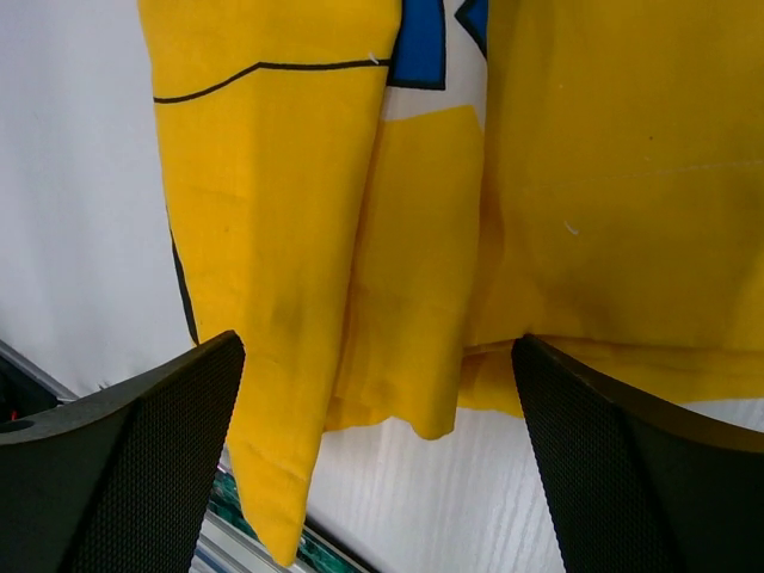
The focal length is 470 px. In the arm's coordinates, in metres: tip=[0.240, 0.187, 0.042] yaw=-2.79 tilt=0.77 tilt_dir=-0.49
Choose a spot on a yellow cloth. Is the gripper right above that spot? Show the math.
Yellow cloth: at (370, 256)
Where the gripper would land: (381, 338)
Gap right in the image ≈ -0.004 m
Gap up in the image ≈ 0.028 m
Image right, in the arm's axes = (cos(yaw), sin(yaw)) = (cos(-2.79), sin(-2.79)) = (-0.939, -0.344)
Image up, in the arm's axes = (-sin(yaw), cos(yaw)) = (0.344, -0.939)
Move = gap right × image right + gap up × image up = -0.004 × (-0.939, -0.344) + 0.028 × (0.344, -0.939) = (0.013, -0.025) m
New position = tip + move = (0.240, 0.187) + (0.013, -0.025) = (0.253, 0.162) m
Length of the move = √(0.013² + (-0.025)²) = 0.028 m
Lined up (within 0.02 m)? 0.028 ≥ 0.02, so no
